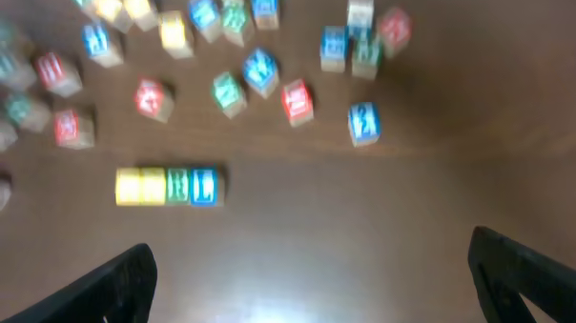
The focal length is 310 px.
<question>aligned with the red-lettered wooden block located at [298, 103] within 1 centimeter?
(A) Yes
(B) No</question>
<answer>B</answer>
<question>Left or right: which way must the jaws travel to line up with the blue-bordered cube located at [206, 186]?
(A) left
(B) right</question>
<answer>A</answer>
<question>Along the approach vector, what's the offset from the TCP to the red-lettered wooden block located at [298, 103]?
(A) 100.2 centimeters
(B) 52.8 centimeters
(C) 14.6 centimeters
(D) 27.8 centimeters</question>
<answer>D</answer>
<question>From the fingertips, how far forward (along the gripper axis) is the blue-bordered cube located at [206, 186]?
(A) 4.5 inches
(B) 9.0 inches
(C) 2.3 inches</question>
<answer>B</answer>
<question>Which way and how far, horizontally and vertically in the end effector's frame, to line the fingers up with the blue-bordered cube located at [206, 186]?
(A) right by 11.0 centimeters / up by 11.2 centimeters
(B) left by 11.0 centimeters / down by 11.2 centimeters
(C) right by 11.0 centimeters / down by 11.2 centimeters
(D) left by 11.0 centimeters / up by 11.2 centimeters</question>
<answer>B</answer>
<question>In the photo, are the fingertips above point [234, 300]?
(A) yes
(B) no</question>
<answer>A</answer>
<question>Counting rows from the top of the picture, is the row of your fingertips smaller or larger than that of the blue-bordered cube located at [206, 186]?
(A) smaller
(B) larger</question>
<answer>B</answer>
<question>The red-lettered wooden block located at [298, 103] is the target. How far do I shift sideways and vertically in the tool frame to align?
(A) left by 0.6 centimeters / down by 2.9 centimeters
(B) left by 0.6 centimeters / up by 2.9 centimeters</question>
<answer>A</answer>
